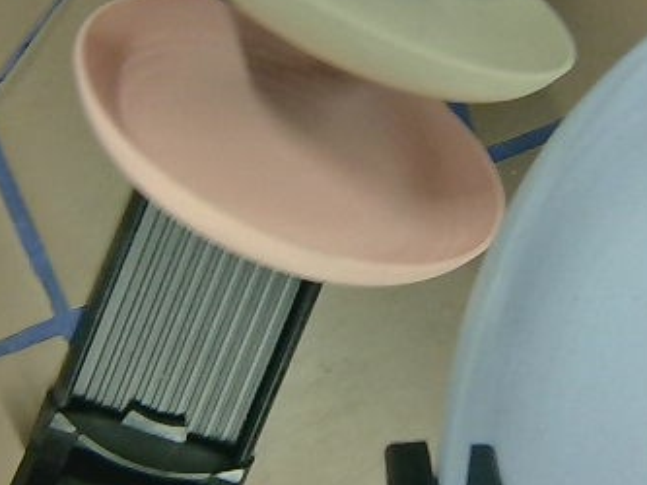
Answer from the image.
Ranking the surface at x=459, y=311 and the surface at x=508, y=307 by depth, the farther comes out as the surface at x=459, y=311.
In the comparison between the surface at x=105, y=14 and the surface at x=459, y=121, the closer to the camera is the surface at x=105, y=14.
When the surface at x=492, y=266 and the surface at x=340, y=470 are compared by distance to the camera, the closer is the surface at x=492, y=266.
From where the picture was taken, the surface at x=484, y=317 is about 15.1 cm away.
